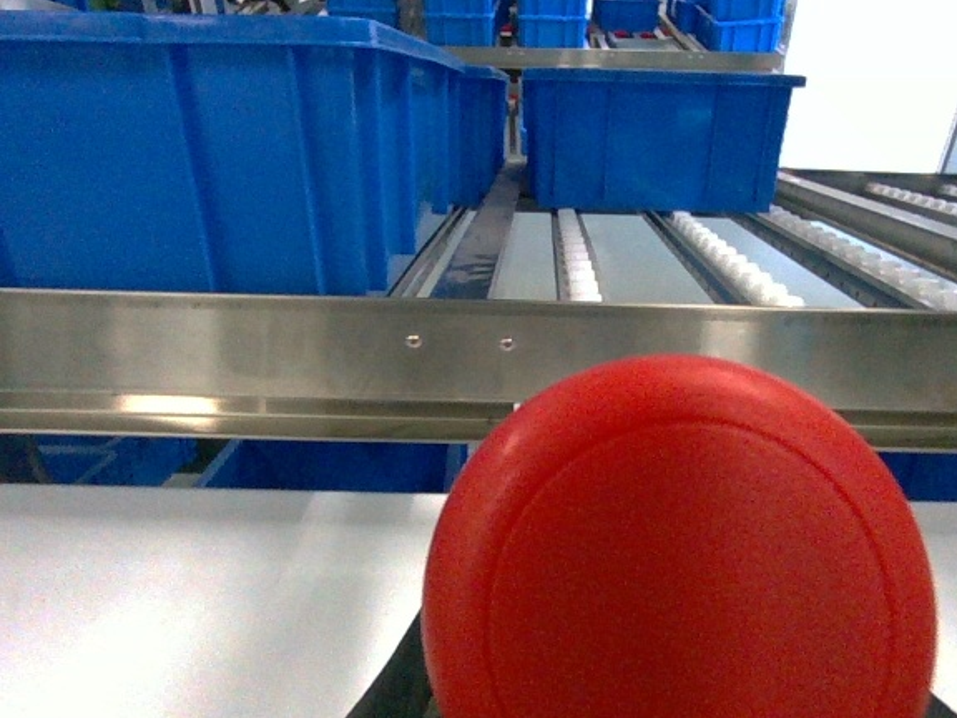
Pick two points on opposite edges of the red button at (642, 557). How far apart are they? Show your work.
Real span ≈ 4.7 cm
Endpoints: (427, 557), (926, 557)
Span in pixels = 926 − 427 = 499 px
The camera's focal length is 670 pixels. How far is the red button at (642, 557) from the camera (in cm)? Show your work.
Distance = focal length × real span / span in pixels = 670 × 4.7 / 499 = 6.3 cm
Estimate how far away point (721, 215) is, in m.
0.929
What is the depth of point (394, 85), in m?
0.432
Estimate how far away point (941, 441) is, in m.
0.450
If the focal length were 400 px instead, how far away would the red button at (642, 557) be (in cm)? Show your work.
Distance = focal length × real span / span in pixels = 400 × 4.7 / 499 = 3.8 cm
